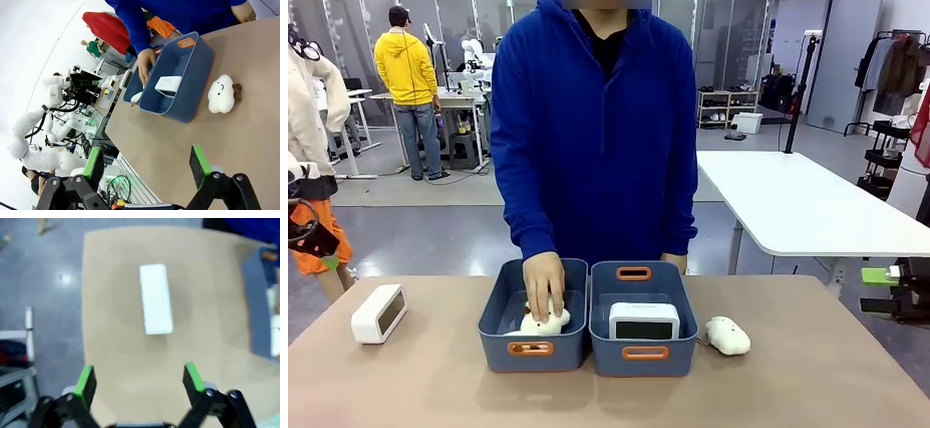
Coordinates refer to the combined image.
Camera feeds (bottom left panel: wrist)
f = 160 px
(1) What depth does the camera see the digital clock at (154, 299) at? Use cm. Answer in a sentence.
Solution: In this image, the depth of the digital clock at (154, 299) is roughly 28.5cm.
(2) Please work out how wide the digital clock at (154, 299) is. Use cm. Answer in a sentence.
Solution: Width-wise, the digital clock at (154, 299) comes in at 5.2cm.
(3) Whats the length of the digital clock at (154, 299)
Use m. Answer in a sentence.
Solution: The physical length of the digital clock at (154, 299) comes to roughly 0.134m.
